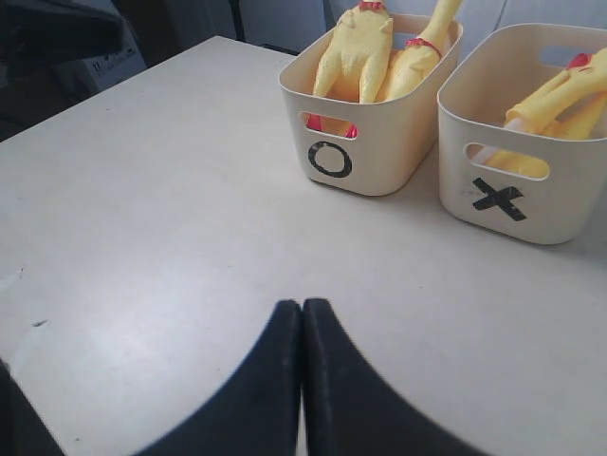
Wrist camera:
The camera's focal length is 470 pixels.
Q1. Is pixel (x=410, y=242) nearer the camera than pixel (x=471, y=129), or is it the reverse? Use a full sentence.
A1. Of pixel (x=410, y=242) and pixel (x=471, y=129), the lower depth value goes to pixel (x=471, y=129).

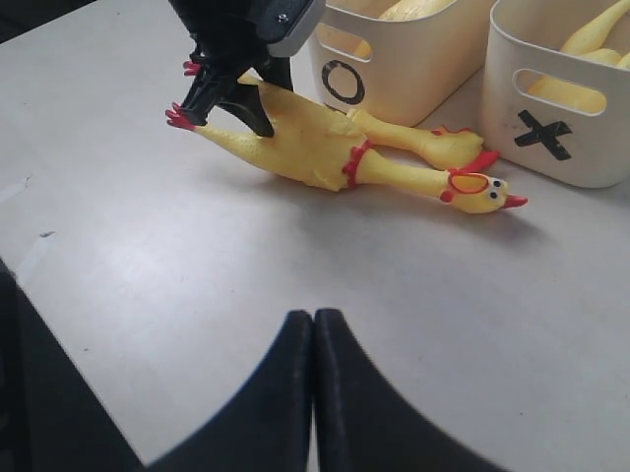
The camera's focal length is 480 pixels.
Q2. Is pixel (x=511, y=184) nearer the camera than pixel (x=195, y=429), or is it the reverse? Use a full sentence.
A2. Of pixel (x=511, y=184) and pixel (x=195, y=429), the lower depth value goes to pixel (x=195, y=429).

